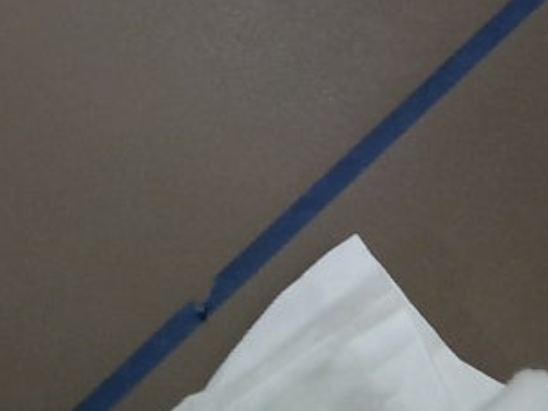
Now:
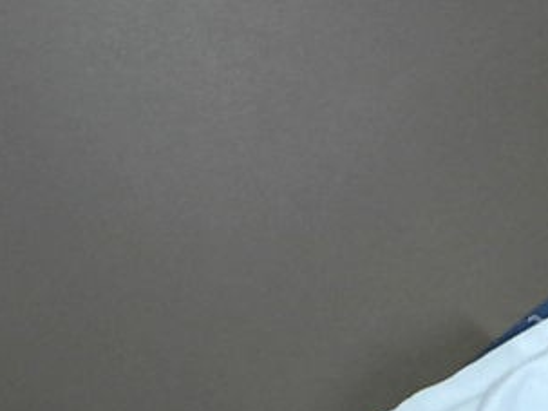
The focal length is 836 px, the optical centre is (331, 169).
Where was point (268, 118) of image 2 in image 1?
[116, 82]
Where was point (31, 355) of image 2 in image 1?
out of view
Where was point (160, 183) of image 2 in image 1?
[43, 144]
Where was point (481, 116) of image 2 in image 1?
[276, 46]
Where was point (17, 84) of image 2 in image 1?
out of view
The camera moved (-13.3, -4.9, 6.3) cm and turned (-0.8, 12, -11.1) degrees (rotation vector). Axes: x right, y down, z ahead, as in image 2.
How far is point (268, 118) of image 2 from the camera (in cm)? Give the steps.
Same point in image 1: (116, 82)
Lens distortion: small
Without the rotation = (116, 82) rotated by (0.8, -12, 11.1) degrees = (-59, 2)
Parallax in x = -59 - 268 = -327 px
Pixels from centre = -59 - 331 = -390 px
Depth = (focal length · move right - pixels from centre · move ahead) / parallax = (836 · (-13.3) - (-390) · 6.3) / (-327) = (-11118.8 - (-2457)) / (-327) = -8661.8 / (-327) = 26.5 cm
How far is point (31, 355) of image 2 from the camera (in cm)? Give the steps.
Same point in image 1: out of view, so can't triangulate
Estimated depth ≈ 23.0 cm
